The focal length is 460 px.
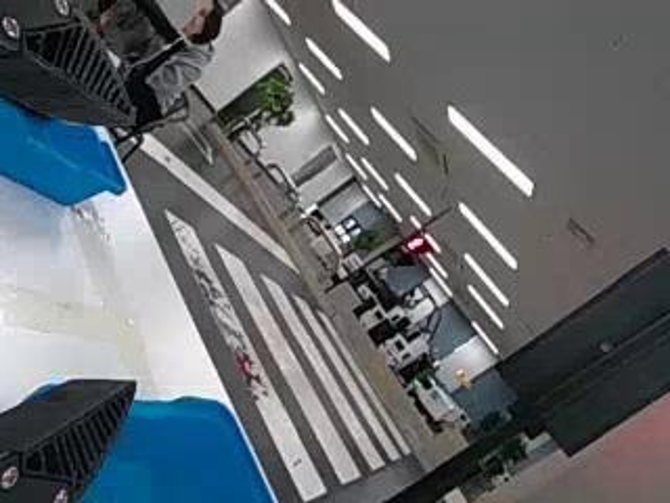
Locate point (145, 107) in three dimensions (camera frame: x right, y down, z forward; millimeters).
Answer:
(-972, -736, 2249)

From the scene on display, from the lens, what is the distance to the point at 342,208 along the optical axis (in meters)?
7.974

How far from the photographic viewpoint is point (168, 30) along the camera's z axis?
1737 mm

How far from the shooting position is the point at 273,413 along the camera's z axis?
110.49 inches

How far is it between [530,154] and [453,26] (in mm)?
1260

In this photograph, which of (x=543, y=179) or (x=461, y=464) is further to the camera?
(x=543, y=179)

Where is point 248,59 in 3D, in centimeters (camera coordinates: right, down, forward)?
(-151.3, -331.2, 771.8)

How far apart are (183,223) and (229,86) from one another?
504.0 centimetres

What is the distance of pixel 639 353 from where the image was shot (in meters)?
1.444

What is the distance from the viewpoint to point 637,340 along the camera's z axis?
4.740 feet

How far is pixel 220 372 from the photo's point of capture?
2518mm

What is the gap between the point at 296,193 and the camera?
789.7 centimetres

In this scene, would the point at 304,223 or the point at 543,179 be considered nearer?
the point at 543,179

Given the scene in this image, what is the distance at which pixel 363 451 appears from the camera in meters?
4.079

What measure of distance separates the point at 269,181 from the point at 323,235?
1.350m

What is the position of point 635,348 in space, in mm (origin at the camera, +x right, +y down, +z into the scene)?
(906, 295, 1444)

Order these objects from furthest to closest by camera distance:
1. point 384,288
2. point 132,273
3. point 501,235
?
point 384,288, point 501,235, point 132,273

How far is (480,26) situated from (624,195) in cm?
158.4

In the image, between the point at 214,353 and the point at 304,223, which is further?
the point at 304,223

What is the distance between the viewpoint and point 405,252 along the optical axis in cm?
772.8

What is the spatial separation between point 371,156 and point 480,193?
2589 millimetres

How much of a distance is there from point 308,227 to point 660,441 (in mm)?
6392

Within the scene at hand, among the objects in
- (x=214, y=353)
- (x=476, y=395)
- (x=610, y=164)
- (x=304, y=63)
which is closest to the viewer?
(x=214, y=353)
